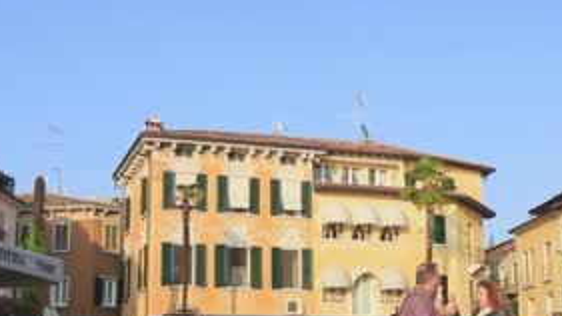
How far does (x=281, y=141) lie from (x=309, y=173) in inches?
74.2

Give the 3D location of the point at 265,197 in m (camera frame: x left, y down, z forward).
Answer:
(0.67, 1.63, 39.76)

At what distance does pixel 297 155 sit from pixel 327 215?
9.32 feet

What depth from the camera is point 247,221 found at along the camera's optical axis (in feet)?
129

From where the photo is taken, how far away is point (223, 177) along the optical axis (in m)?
39.3

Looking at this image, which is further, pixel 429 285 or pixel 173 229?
pixel 173 229

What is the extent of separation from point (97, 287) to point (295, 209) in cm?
1217

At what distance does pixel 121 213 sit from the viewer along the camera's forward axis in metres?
46.5

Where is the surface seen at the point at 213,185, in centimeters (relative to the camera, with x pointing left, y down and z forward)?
(279, 111, 3911)

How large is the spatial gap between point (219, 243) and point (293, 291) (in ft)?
12.0

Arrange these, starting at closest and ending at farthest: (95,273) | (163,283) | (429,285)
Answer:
(429,285) → (163,283) → (95,273)

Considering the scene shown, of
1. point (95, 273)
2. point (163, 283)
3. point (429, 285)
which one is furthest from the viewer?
point (95, 273)

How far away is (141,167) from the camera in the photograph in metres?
40.5

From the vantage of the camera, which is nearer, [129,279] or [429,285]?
[429,285]

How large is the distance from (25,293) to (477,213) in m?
21.5

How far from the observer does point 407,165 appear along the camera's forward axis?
1705 inches

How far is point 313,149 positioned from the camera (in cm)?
4066

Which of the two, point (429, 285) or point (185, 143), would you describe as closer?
point (429, 285)

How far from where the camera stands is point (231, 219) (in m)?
39.1

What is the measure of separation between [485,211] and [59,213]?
68.2ft

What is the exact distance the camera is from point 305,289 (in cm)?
3929

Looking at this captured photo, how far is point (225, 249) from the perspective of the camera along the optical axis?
3869cm

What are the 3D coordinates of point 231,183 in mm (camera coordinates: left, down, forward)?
(2060, 1038, 39297)
